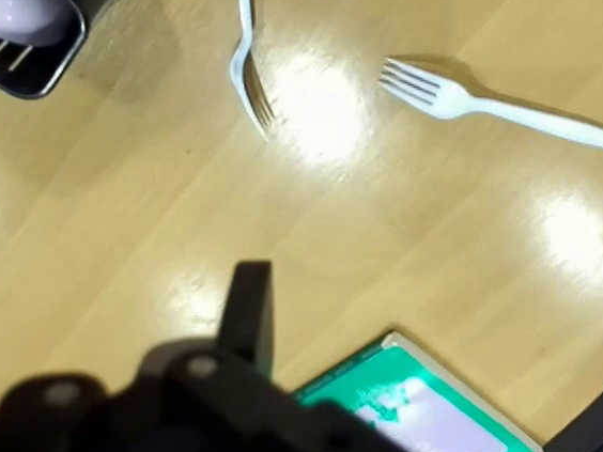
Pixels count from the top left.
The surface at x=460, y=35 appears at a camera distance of 17.8 inches.
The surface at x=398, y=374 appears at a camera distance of 23.8 inches.
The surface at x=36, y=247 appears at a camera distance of 22.7 inches.
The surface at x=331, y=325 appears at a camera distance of 23.4 inches.
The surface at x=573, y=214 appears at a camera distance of 20.4 inches.
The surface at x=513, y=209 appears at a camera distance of 20.5 inches.
